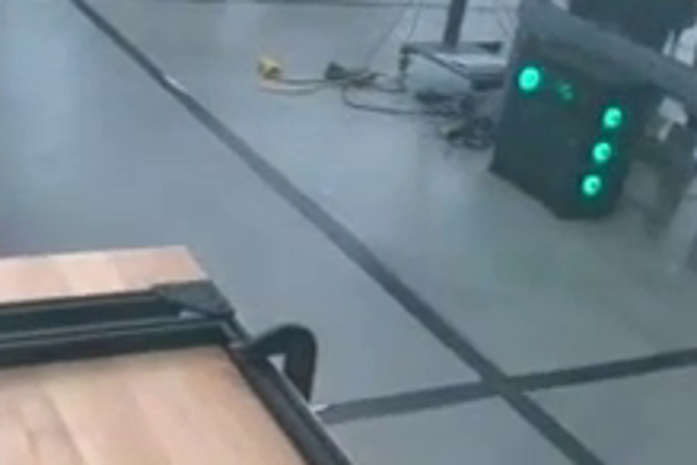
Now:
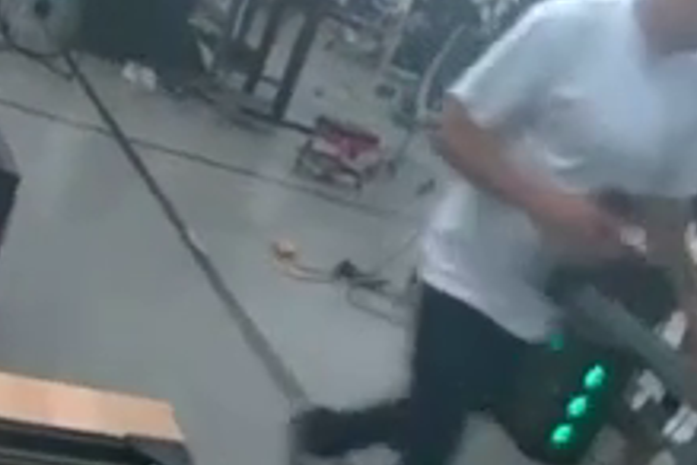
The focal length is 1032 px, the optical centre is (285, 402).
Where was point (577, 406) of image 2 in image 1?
[601, 152]
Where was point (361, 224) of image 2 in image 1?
[338, 21]
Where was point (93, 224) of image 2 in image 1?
[69, 93]
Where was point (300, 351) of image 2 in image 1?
[307, 167]
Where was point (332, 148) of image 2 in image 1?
out of view
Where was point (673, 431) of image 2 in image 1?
out of view
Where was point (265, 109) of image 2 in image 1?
out of view
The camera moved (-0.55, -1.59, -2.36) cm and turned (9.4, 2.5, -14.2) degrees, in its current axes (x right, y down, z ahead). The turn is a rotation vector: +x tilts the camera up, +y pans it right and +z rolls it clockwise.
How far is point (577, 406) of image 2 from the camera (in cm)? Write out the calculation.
In image 1: (601, 152)
Lens distortion: small
Without the rotation = (601, 152) rotated by (-9.4, -2.5, 14.2) degrees = (576, 402)
Shift in y = 402 - 406 = -4 px, too small to triangulate
Depth ≈ 381.8 cm
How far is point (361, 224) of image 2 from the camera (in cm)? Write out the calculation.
In image 1: (338, 21)
Lens distortion: small
Without the rotation = (338, 21) rotated by (-9.4, -2.5, 14.2) degrees = (359, 221)
Shift in y = 221 - 224 = -3 px, too small to triangulate
Depth ≈ 552.3 cm
